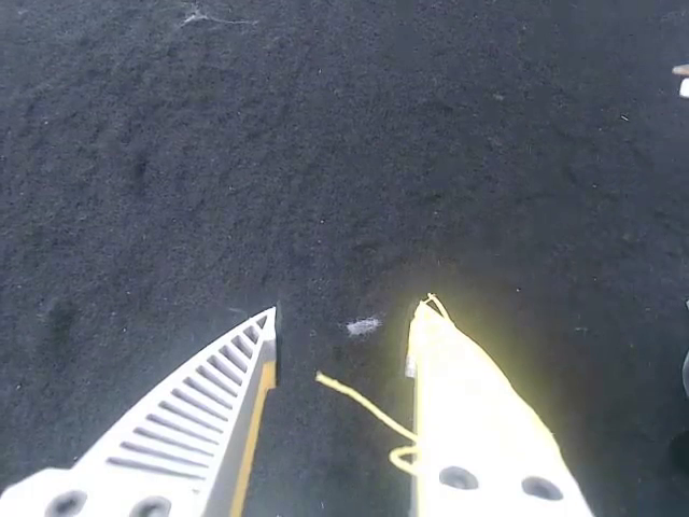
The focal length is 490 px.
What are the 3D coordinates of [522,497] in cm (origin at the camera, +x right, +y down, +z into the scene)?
(2.9, 3.6, 7.3)

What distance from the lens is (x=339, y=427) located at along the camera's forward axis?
17.7cm

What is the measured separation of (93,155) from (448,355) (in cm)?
18.5

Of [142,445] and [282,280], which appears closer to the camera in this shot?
[142,445]

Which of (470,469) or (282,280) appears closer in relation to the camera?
(470,469)

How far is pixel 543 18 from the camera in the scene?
0.934 ft

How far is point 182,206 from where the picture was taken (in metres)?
0.213

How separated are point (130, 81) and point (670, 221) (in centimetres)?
26.4

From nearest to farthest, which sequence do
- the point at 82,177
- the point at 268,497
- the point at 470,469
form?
the point at 470,469 → the point at 268,497 → the point at 82,177

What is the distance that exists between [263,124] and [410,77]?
83mm

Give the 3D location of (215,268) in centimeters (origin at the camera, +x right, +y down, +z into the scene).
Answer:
(-4.7, 0.7, 20.1)

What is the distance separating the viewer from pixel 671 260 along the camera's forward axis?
217 mm

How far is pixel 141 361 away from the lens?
7.20 inches

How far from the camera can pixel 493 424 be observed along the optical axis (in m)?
0.089

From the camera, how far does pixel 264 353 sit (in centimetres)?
11.5

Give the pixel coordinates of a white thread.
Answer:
[364,403]

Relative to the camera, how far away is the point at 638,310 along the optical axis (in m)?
0.204

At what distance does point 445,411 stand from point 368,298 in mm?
107
